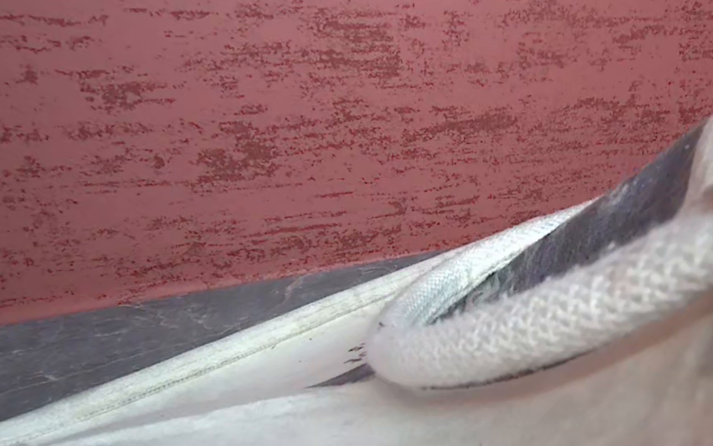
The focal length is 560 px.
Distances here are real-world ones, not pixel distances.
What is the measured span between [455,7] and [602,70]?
183 millimetres

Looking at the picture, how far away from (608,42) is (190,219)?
463mm

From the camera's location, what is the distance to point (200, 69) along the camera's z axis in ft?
1.830

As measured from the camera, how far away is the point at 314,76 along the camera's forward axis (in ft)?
1.876

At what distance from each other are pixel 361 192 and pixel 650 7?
37.1 cm

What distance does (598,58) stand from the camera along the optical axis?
1.996ft

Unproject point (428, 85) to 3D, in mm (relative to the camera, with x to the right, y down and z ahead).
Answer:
(76, -127, 590)

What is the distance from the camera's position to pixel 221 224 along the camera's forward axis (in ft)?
2.003

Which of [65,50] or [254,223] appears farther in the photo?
[254,223]

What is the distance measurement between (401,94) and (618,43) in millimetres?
251

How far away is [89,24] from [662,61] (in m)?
0.555

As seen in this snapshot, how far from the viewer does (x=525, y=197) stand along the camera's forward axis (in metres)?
0.654

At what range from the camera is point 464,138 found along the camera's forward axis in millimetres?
617

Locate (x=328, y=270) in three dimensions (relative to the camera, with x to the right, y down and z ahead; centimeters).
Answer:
(-2.3, 4.8, 61.7)

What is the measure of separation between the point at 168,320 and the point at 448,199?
0.292 metres

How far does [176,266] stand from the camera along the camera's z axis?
62.0 cm

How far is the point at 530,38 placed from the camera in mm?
586

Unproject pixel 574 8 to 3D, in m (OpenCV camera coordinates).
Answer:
(0.228, -0.211, 0.584)

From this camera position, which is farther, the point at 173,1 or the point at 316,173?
the point at 316,173

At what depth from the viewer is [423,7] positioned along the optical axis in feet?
1.848
